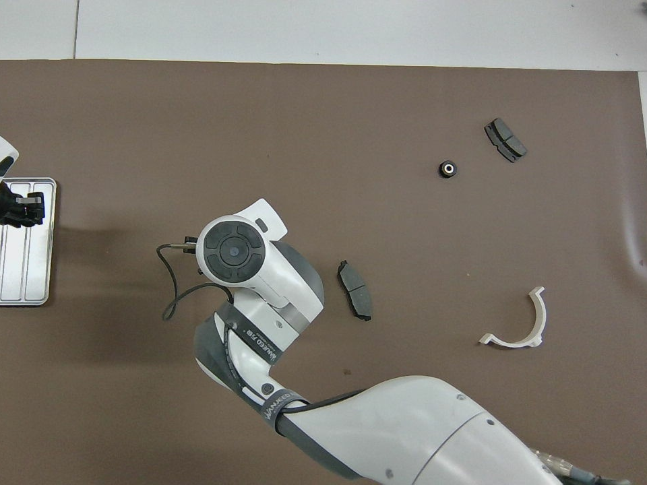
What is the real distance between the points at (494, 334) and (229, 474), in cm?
54.6
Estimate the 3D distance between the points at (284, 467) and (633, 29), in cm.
111.9
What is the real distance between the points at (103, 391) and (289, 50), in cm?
75.3
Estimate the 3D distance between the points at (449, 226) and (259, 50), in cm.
51.7
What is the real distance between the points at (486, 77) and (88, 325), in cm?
91.7
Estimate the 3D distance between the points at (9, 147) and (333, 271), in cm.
56.5
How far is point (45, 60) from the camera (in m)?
0.93
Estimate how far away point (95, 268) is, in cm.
86.6
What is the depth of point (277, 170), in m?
0.90
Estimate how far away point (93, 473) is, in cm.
81.8
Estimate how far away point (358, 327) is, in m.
0.86
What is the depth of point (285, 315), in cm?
54.9
